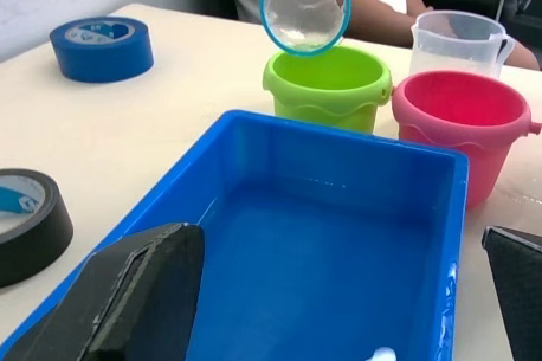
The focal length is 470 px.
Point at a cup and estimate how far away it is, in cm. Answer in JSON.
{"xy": [459, 43], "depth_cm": 44.9}
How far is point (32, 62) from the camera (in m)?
0.614
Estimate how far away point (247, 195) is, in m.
0.384
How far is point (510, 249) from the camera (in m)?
0.089
